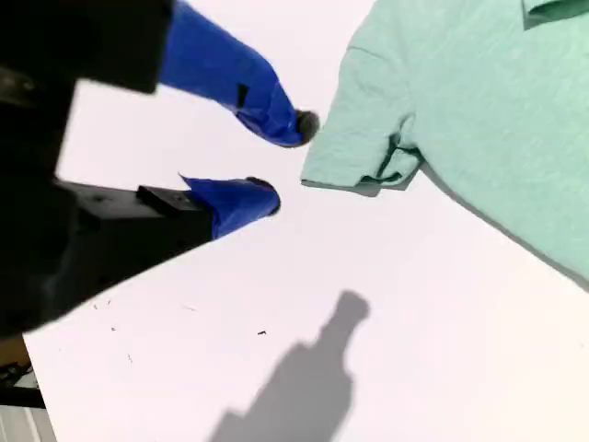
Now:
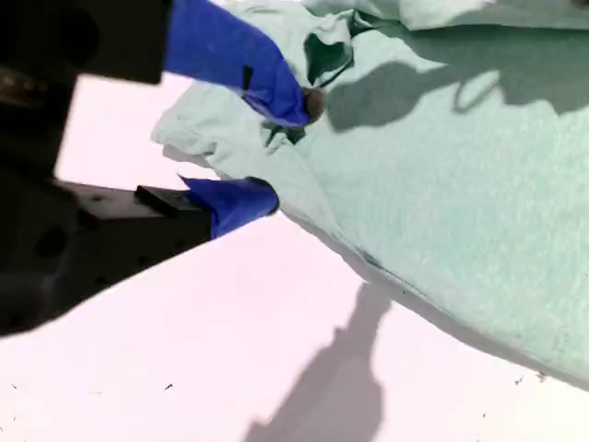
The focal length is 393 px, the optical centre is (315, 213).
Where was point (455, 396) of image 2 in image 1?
out of view
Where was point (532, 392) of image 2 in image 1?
out of view
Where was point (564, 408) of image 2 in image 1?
out of view
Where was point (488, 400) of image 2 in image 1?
out of view
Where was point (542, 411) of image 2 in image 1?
out of view
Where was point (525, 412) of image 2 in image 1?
out of view
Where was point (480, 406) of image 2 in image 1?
out of view
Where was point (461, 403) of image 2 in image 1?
out of view
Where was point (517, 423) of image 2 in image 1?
out of view
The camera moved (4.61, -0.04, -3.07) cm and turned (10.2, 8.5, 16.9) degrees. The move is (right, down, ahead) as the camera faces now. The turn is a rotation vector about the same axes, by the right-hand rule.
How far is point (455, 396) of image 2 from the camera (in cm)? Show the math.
Match in image 1: out of view, so can't triangulate
Depth by eye: about 14.4 cm
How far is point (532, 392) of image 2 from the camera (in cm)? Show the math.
Match in image 1: out of view, so can't triangulate
Depth by eye: about 13.3 cm
